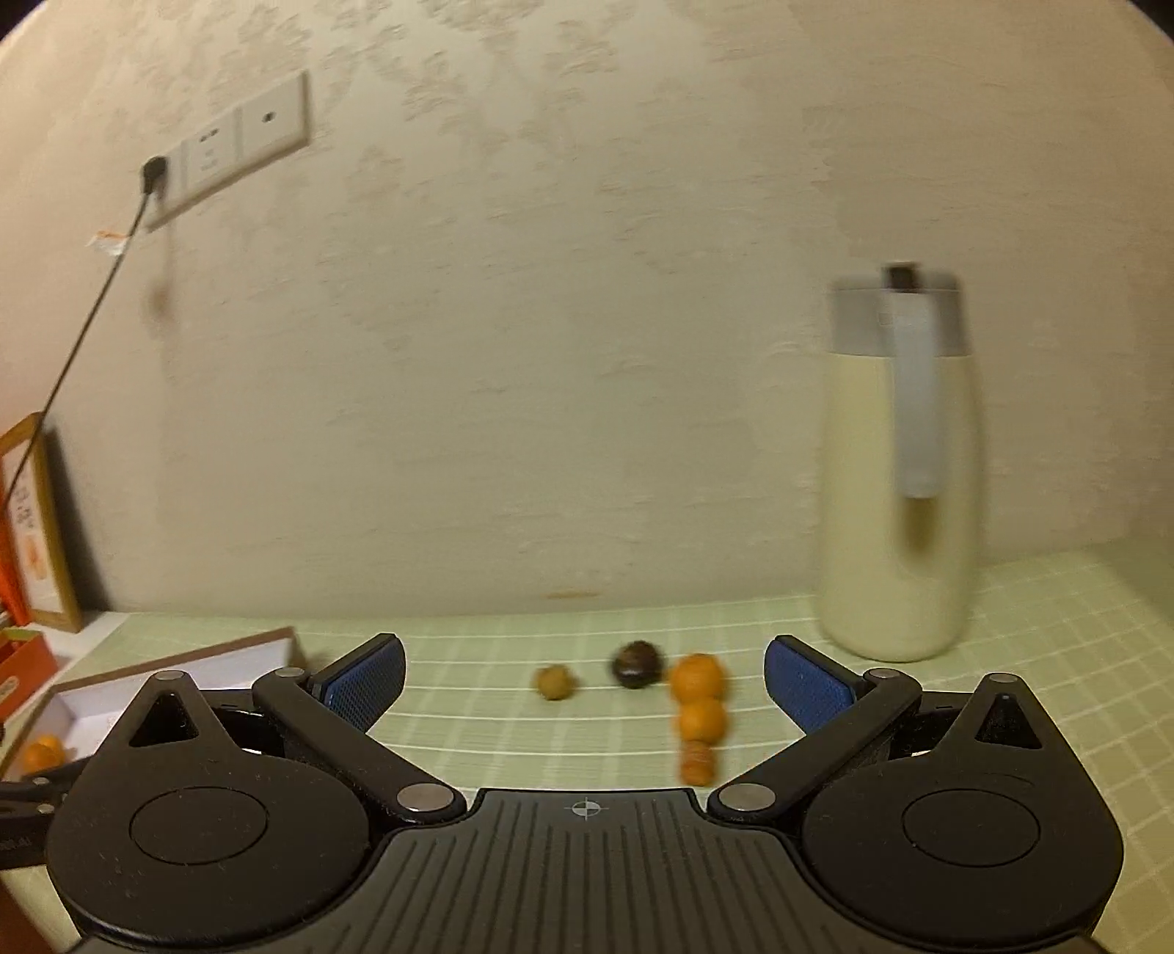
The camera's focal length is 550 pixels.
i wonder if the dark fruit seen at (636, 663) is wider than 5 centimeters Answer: no
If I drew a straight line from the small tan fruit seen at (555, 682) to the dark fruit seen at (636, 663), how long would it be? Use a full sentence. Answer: Measured point to point, the small tan fruit seen at (555, 682) and the dark fruit seen at (636, 663) are 5.9 centimeters apart.
